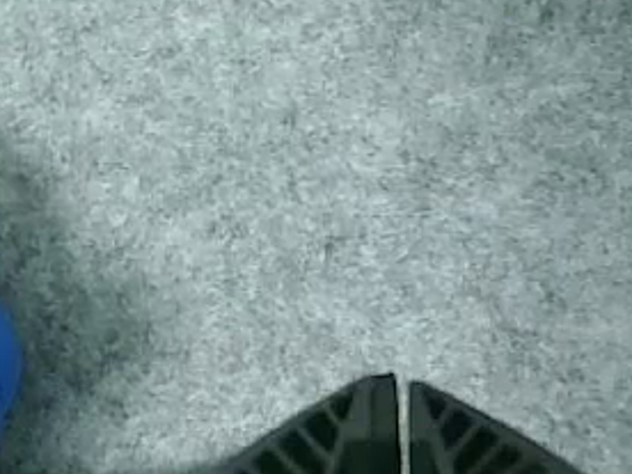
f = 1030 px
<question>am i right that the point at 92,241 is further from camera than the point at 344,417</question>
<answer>yes</answer>
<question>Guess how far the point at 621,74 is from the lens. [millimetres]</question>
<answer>249 mm</answer>
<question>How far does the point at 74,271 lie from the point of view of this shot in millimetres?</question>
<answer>284 mm</answer>
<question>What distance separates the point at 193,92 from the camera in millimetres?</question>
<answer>276 mm</answer>
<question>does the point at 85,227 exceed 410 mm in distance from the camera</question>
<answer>no</answer>
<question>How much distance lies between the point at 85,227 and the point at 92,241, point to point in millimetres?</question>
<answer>4 mm</answer>
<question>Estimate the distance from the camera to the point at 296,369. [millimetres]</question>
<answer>270 mm</answer>
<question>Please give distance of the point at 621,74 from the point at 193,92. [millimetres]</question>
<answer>110 mm</answer>
